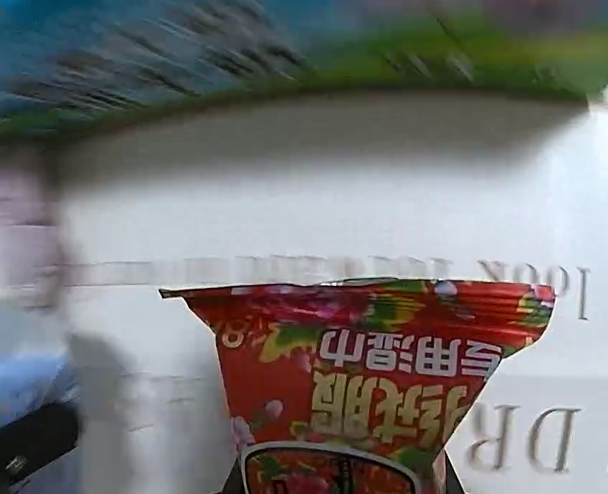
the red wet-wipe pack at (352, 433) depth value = 78 millimetres
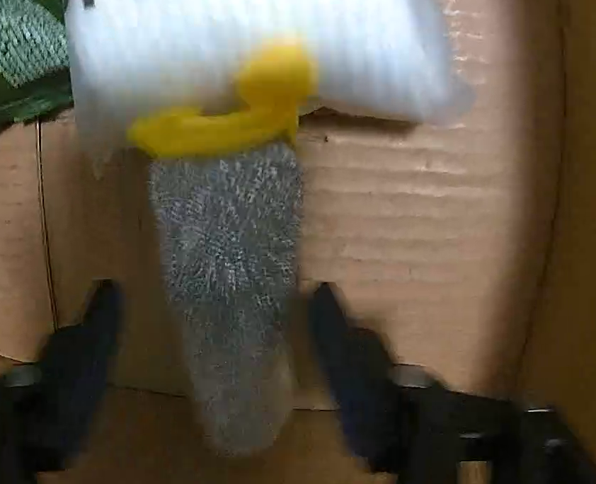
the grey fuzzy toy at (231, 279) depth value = 108 millimetres
